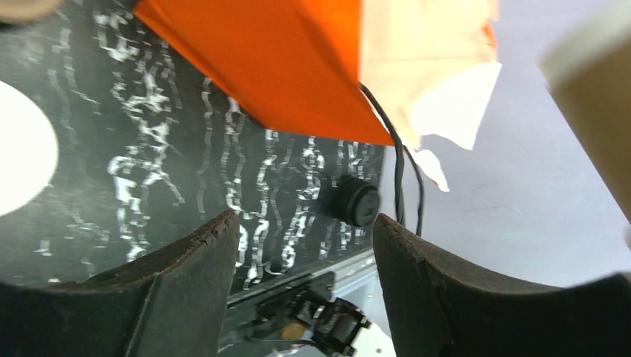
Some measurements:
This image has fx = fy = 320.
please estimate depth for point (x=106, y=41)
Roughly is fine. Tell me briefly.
The depth at point (x=106, y=41) is 29 cm.
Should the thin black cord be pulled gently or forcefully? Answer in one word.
Gently
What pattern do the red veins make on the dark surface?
The veins are white, in a marbled pattern.
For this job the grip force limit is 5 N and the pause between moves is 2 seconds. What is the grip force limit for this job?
5 N
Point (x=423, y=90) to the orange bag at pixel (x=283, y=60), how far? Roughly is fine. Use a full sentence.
In the real scene, point (x=423, y=90) and the orange bag at pixel (x=283, y=60) are separated by 15 cm, point to point.
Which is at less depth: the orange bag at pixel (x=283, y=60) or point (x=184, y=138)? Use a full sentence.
Of the two, the orange bag at pixel (x=283, y=60) and point (x=184, y=138), the one nearest the camera is the orange bag at pixel (x=283, y=60).
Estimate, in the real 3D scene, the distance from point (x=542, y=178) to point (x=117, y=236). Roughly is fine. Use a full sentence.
The direct distance between point (x=542, y=178) and point (x=117, y=236) works out to 66 cm.
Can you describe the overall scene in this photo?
A dark surface with white marbled veins fills much of the view, with a bright orange item and some pale, paper-like material lying near the top. A round white object is partly visible at the left edge, and a small black knob-like object sits near the surface's edge. Two dark gripper fingers reach in from the bottom, and a pale floor or wall shows on the right.
